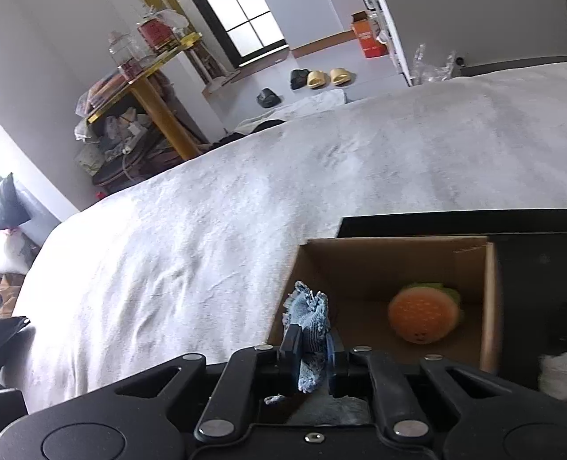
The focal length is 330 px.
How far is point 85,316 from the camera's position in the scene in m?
0.559

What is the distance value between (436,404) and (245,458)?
0.165 ft

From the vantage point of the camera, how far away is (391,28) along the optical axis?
1.202 metres

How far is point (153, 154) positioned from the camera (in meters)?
1.328

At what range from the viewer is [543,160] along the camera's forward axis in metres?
0.302

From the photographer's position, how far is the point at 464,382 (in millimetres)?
76

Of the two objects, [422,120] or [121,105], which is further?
[121,105]

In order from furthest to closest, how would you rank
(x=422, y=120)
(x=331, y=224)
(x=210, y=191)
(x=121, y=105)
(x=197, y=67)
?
(x=197, y=67)
(x=121, y=105)
(x=210, y=191)
(x=422, y=120)
(x=331, y=224)

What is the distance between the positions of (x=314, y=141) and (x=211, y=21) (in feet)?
9.041

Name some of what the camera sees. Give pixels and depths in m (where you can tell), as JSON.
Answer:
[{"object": "cluttered shelf", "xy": [138, 108]}, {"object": "fluffy blue cloth", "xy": [310, 316], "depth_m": 0.133}, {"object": "orange burger-shaped plush", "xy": [424, 316], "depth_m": 0.219}, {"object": "white wad", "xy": [565, 373], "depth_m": 0.150}]

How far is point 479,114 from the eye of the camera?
0.406 m

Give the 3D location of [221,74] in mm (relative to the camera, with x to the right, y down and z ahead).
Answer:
(-607, -1477, 2848)

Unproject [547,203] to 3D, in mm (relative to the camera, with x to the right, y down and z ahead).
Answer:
(277, -35, 268)

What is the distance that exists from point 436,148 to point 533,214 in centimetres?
19.5

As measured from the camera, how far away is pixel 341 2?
191.9 cm

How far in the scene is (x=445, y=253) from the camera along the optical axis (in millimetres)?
201

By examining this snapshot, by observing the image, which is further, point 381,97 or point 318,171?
point 381,97
